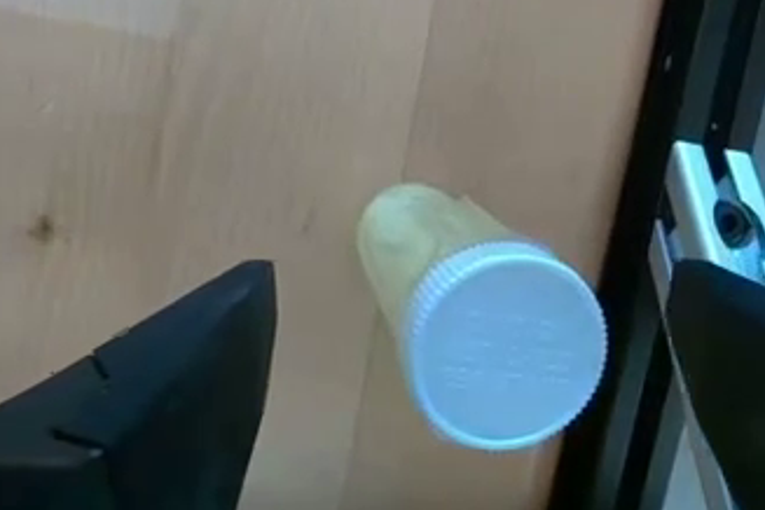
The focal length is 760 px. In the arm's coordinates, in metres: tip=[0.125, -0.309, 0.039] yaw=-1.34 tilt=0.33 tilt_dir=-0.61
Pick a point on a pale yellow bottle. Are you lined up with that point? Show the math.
Pale yellow bottle: at (483, 326)
Going straight down, the gripper lands at: (467, 299)
Gap right in the picture ≈ -0.002 m
Gap up in the picture ≈ 0.000 m
Picture right, in the arm's axes = (cos(yaw), sin(yaw)) = (cos(-1.34), sin(-1.34)) = (0.229, -0.973)
Picture up, in the arm's axes = (-sin(yaw), cos(yaw)) = (0.973, 0.229)
Move = gap right × picture right + gap up × picture up = -0.002 × (0.229, -0.973) + 0.000 × (0.973, 0.229) = (0.000, 0.002) m
Goal = tip + move = (0.125, -0.309) + (0.000, 0.002) = (0.125, -0.307) m
Length of the move = √(0.000² + 0.002²) = 0.002 m
Lined up (within 0.02 m)? 0.002 < 0.02, so yes
